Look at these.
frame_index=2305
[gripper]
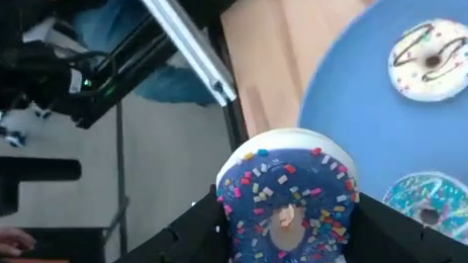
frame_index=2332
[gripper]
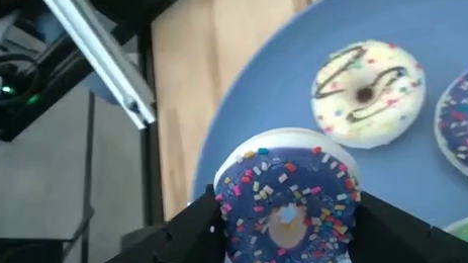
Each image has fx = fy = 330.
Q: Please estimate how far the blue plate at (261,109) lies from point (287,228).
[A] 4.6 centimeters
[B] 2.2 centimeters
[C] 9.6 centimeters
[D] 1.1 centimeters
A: C
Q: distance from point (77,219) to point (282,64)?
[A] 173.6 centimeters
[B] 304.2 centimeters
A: A
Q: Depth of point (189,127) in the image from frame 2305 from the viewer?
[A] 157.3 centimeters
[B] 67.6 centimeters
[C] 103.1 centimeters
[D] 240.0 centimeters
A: A
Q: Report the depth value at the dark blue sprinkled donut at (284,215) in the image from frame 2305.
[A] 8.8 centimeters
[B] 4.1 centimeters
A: A
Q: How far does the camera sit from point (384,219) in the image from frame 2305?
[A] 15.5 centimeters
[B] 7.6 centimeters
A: B
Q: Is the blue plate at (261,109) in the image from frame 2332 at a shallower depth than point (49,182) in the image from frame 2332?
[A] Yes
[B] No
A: A
